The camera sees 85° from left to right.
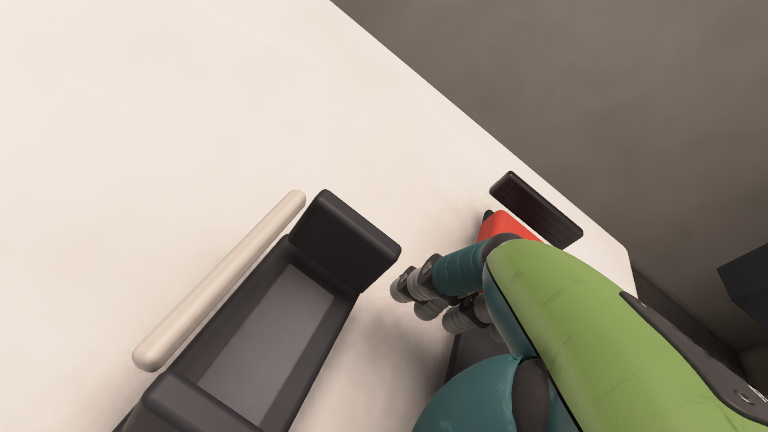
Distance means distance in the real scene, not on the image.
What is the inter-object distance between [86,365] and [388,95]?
0.331m

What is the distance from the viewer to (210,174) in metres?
0.234

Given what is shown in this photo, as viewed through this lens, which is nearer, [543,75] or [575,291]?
[575,291]

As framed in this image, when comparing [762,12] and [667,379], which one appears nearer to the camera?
[667,379]

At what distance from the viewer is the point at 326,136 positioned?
1.034 feet

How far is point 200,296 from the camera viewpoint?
127mm

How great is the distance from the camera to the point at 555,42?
1.981 metres

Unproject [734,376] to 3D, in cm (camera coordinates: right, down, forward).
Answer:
(6.7, 3.1, 8.1)

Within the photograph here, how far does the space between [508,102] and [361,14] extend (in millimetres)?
888

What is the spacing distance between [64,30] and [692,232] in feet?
8.970

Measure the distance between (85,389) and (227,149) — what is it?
14.5 cm

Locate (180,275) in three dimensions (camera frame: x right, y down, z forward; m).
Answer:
(-0.092, 0.027, 0.191)

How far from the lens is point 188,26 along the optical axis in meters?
0.302

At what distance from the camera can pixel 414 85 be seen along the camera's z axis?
461 millimetres

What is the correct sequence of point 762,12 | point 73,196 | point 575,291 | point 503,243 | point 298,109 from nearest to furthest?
point 575,291, point 503,243, point 73,196, point 298,109, point 762,12

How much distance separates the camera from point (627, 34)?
73.87 inches

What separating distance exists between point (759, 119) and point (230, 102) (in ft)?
7.974

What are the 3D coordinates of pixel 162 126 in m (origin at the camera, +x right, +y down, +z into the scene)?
(-0.123, -0.050, 0.236)

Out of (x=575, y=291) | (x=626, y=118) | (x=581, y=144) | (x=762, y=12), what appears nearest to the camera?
(x=575, y=291)

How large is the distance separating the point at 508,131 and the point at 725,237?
125.9 centimetres

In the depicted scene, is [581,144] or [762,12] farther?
[581,144]

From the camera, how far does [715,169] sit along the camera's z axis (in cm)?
205.9

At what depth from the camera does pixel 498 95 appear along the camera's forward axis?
7.196 feet
